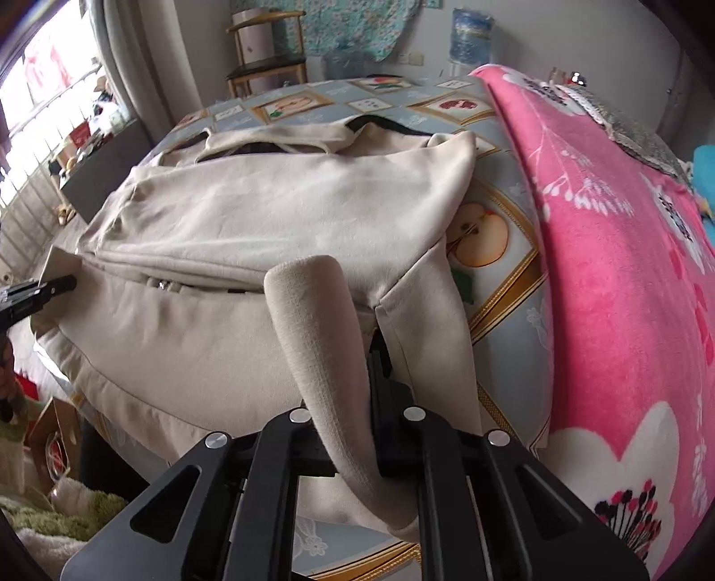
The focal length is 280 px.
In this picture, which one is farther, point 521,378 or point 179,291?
point 179,291

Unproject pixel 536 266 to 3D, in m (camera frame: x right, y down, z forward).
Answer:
(0.141, -0.023, 0.179)

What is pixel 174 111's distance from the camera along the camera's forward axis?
1202mm

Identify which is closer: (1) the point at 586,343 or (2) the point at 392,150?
(1) the point at 586,343

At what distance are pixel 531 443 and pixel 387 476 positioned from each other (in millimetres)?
115

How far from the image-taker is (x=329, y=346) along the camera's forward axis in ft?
0.233

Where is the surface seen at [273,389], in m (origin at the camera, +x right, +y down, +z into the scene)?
(-0.047, 0.054, 0.149)

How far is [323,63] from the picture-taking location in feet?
4.247

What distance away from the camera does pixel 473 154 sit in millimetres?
217

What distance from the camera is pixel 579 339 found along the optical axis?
0.522 feet

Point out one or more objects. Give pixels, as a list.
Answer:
- pink blanket (617, 250)

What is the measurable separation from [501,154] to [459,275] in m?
0.188

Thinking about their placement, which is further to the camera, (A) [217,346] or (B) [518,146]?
(B) [518,146]

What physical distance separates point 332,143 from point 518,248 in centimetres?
20.8

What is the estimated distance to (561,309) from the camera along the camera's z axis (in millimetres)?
182

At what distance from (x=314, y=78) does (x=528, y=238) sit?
6.374 feet

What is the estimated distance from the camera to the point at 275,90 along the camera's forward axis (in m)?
0.472

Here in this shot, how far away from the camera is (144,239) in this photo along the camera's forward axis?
0.752 feet
